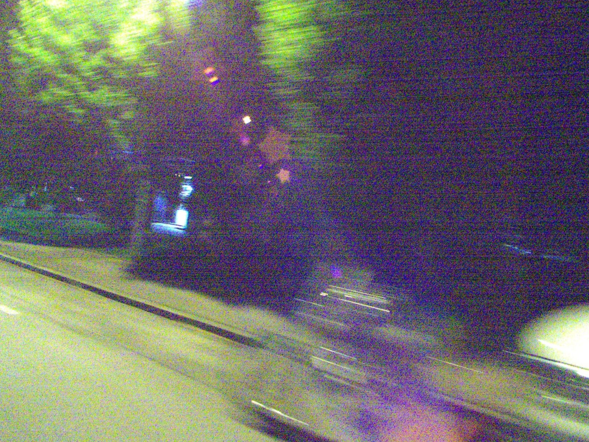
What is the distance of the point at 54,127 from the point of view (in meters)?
10.6

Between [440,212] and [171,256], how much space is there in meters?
7.20

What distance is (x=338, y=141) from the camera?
714cm

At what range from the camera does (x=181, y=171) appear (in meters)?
9.33

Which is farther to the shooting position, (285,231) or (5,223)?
(285,231)

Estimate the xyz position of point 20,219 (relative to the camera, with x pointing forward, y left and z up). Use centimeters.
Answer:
(1647, 1180, 6)

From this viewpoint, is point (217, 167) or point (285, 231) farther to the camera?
point (285, 231)

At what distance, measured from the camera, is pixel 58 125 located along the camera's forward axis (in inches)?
419

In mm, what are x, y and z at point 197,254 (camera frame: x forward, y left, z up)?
(11517, 2934, -980)

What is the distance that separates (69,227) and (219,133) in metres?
9.71

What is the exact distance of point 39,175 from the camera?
14596 millimetres

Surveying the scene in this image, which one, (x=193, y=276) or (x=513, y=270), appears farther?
(x=513, y=270)

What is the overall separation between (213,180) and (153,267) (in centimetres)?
256

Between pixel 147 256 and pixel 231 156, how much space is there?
3.69 metres

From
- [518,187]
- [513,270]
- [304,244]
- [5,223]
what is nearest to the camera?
[518,187]

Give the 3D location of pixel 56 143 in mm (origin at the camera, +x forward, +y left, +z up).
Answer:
(10976, 6807, 2131)

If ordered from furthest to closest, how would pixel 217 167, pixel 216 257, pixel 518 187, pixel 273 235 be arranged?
1. pixel 273 235
2. pixel 216 257
3. pixel 217 167
4. pixel 518 187

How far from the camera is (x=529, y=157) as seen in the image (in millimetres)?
6429

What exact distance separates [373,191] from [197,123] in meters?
4.30

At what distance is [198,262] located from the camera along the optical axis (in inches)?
404

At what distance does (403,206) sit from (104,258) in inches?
300

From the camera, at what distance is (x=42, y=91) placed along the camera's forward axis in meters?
10.6

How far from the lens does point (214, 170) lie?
9.34 meters
